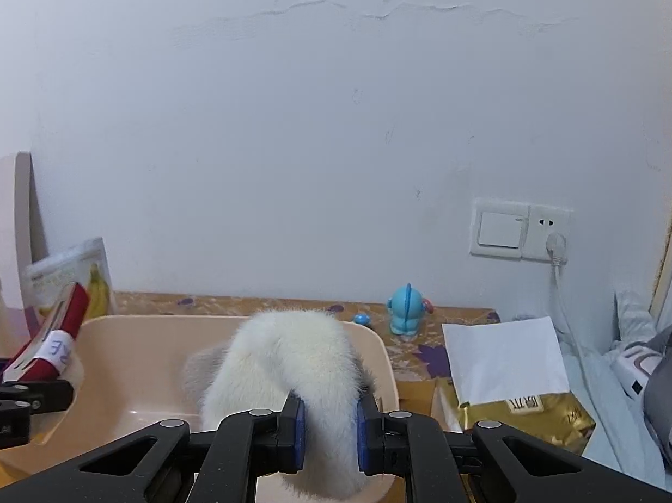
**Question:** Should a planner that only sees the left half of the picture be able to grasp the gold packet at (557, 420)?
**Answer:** No.

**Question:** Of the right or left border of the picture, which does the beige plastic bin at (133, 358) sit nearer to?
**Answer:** Left.

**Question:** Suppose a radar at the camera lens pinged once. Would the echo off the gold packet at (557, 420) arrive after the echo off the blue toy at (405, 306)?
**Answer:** No.

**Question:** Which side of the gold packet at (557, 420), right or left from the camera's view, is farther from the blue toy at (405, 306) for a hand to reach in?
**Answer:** Right.

